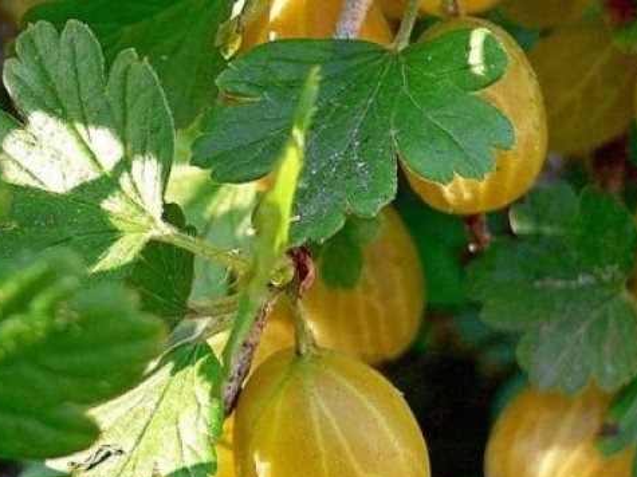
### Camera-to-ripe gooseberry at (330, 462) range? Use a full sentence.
The ripe gooseberry at (330, 462) lies at roughly 20.1 centimeters from the camera.

